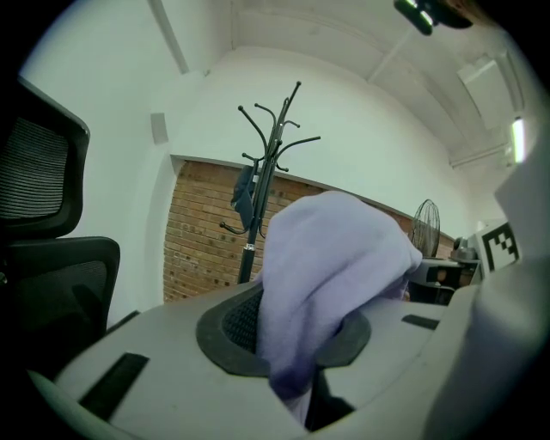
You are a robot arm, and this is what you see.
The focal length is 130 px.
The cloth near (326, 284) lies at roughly 8.2 centimeters from the camera.
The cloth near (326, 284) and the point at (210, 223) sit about 97.3 centimeters from each other.
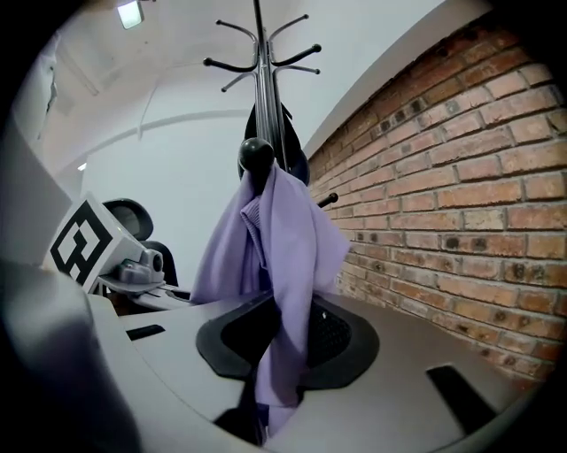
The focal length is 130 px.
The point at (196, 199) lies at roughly 95.2 centimeters from the camera.
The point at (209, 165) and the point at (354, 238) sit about 119.6 centimeters from each other.
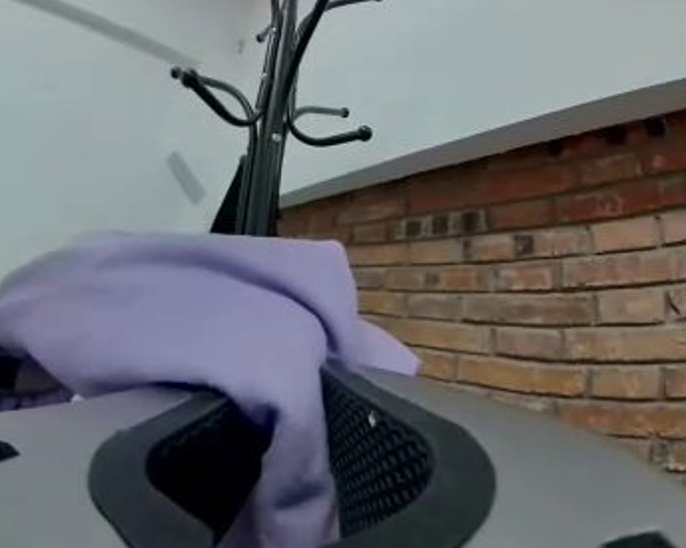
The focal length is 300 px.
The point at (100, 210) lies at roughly 85.8 centimeters from the camera.
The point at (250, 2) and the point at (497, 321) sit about 187.9 centimeters from each other.
